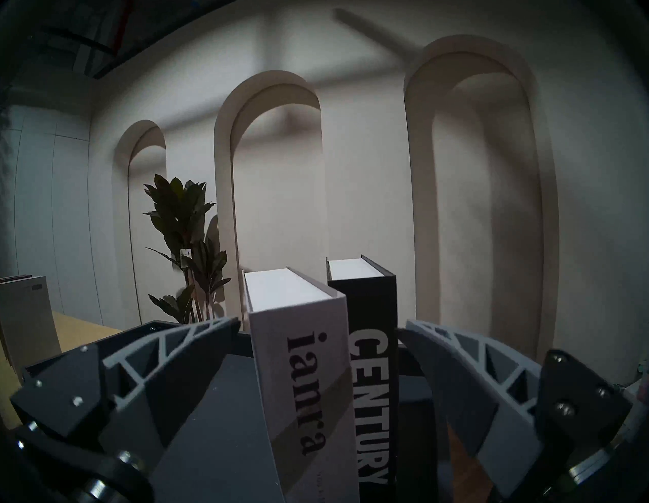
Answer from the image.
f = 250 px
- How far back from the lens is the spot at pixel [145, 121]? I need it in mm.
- 1906mm
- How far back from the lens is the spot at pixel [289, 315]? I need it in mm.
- 112mm
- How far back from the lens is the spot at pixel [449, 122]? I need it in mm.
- 1420mm
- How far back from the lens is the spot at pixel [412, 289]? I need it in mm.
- 1388mm
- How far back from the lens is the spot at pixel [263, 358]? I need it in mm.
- 108mm
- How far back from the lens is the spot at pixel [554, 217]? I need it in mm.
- 1172mm
